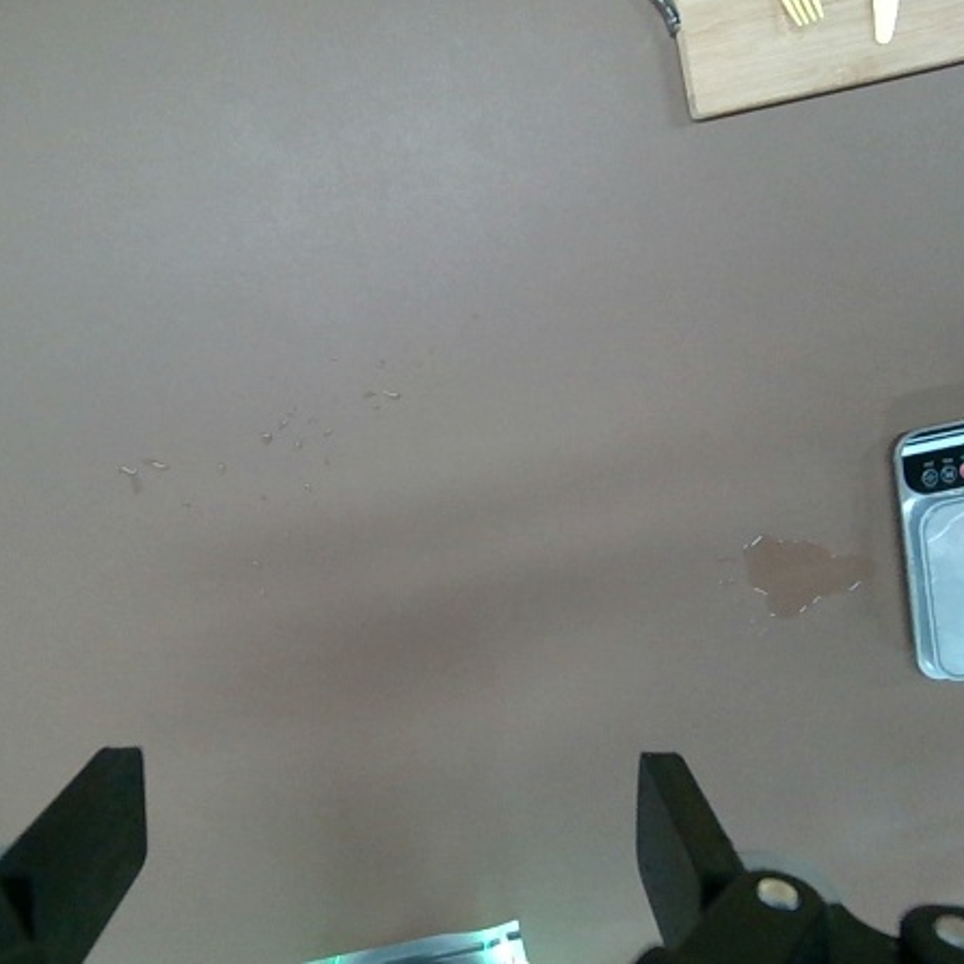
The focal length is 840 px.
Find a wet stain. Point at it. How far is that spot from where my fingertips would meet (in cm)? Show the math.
Where the fingertips would meet: at (395, 771), depth ≈ 16.4 cm
Wet stain: at (794, 573), depth ≈ 65.4 cm
Ahead = object depth - fingertip depth = 65.4 - 16.4 = 49.0 cm
Right of the fingertips ≈ 28.2 cm
Down from the fingertips ≈ 3.1 cm
Straight-line distance = √(ahead² + right² + down²) = √(49.0² + 28.2² + 3.1²) = 56.6 cm
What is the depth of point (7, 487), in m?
0.62
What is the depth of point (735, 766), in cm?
68.2
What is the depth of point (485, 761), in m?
0.67
